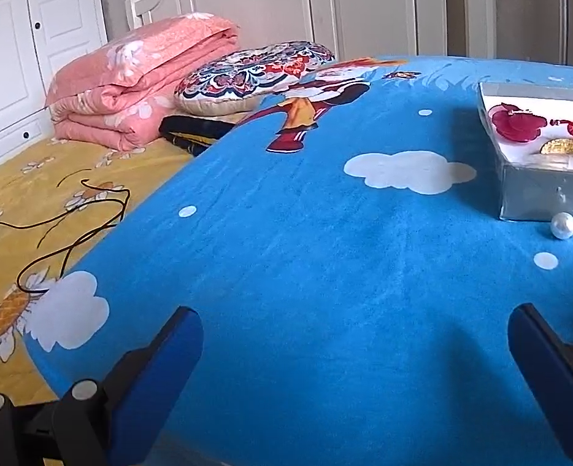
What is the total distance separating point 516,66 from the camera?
1.390ft

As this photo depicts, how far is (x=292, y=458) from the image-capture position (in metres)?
0.106

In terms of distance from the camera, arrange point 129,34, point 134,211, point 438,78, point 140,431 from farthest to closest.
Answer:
point 129,34 → point 438,78 → point 134,211 → point 140,431

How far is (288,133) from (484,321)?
251mm

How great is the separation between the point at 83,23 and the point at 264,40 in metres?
1.318

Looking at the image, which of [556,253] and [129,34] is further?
[129,34]

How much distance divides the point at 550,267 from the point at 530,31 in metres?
0.842

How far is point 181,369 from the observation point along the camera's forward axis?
10.5 centimetres

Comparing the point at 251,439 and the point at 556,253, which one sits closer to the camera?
the point at 251,439

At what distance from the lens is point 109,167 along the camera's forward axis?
875mm

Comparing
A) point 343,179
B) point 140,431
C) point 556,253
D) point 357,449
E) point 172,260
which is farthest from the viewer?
point 343,179

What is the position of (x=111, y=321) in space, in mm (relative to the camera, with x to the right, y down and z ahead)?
(-90, 45, 174)

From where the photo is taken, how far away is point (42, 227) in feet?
2.171

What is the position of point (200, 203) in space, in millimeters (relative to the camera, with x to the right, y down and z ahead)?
(-60, -19, 257)

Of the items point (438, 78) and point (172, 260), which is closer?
point (172, 260)

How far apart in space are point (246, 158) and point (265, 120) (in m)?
0.089

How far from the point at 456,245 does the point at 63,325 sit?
21.0 centimetres

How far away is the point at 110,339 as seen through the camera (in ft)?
0.537

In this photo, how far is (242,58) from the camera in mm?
845

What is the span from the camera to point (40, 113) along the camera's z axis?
1.641 m

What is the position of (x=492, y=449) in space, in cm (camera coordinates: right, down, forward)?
(5.9, 6.9, 9.0)

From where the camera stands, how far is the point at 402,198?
21.3 cm

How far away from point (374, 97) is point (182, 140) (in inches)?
22.75
